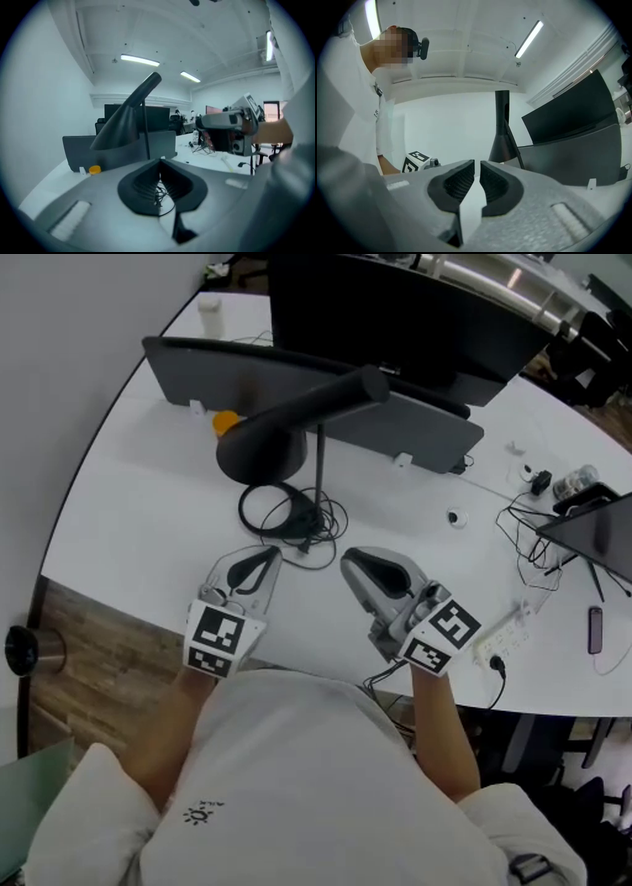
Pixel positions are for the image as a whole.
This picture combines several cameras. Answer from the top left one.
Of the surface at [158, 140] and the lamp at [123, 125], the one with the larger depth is the surface at [158, 140].
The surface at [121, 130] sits 17.3 cm from the camera.
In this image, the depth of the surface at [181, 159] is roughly 60.8 cm.
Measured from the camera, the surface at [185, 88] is 425.4 cm away.
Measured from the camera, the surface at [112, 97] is 272.6 cm away.
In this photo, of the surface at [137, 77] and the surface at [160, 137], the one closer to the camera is the surface at [160, 137].
